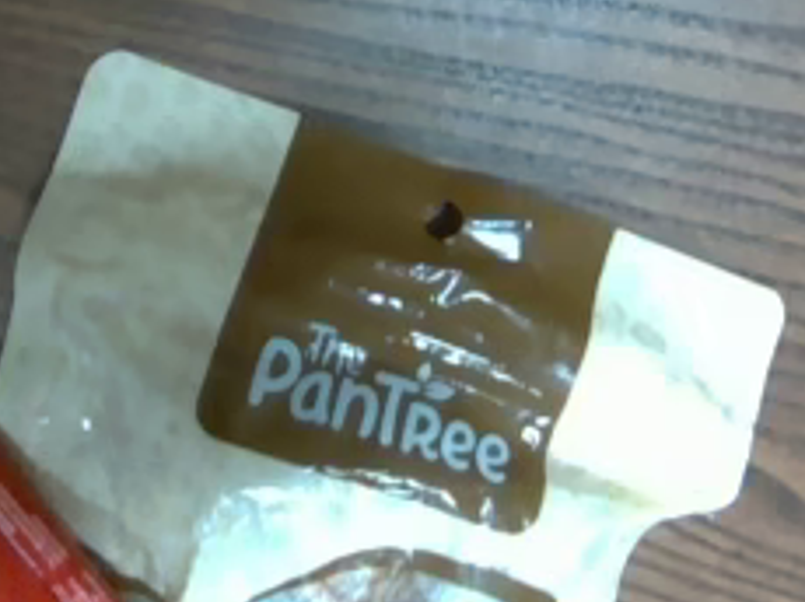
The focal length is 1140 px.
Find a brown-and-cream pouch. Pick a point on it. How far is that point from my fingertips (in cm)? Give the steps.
Where the fingertips would meet: at (265, 543), depth ≈ 9.5 cm
Brown-and-cream pouch: at (369, 383), depth ≈ 22.0 cm
Forward = object depth - fingertip depth = 22.0 - 9.5 = 12.5 cm
Right of the fingertips ≈ 1.9 cm
Down from the fingertips ≈ 1.3 cm
Distance = √(forward² + right² + down²) = √(12.5² + 1.9² + 1.3²) = 12.7 cm
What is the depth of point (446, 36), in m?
0.233
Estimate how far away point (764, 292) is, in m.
0.241
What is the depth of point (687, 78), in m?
0.235
